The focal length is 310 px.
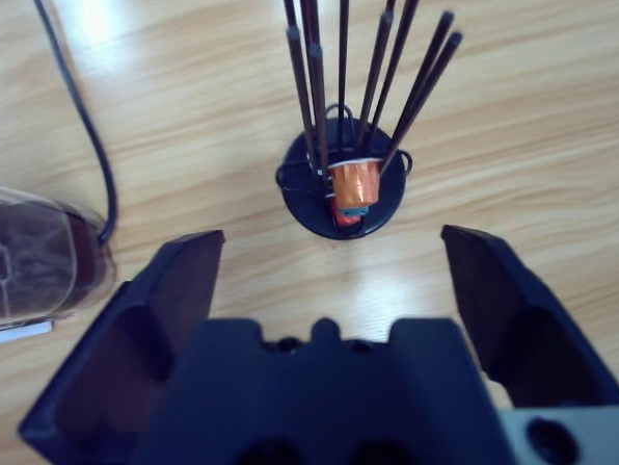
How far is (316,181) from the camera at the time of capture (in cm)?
27.2

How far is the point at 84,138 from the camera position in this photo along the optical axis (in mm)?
300

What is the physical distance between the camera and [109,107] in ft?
0.993

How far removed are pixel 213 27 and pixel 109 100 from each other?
0.393 ft

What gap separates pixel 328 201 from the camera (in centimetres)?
26.7

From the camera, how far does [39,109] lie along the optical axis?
0.307m

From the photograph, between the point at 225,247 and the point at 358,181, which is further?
the point at 225,247

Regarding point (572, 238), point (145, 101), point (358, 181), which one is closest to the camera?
point (358, 181)

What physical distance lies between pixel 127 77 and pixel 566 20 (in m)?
0.425

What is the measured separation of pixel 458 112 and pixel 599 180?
0.467 ft

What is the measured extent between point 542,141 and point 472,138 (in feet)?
0.213

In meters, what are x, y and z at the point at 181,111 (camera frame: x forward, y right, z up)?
(0.298, -0.119, 0.112)

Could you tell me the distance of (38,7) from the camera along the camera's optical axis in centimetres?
31.5

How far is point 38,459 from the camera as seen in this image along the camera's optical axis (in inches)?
10.49

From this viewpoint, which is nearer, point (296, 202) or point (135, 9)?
point (296, 202)

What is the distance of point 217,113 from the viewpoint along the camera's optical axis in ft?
0.969

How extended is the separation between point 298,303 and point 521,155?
0.794ft

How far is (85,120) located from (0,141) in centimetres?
9.5

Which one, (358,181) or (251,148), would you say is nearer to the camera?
(358,181)

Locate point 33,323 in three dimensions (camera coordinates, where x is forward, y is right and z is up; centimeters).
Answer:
(25.4, -22.5, -7.4)

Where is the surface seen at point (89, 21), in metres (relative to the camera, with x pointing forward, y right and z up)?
(0.315, -0.216, 0.208)

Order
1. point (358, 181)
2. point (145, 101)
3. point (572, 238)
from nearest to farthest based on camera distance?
point (358, 181)
point (572, 238)
point (145, 101)

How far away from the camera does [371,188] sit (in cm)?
18.1
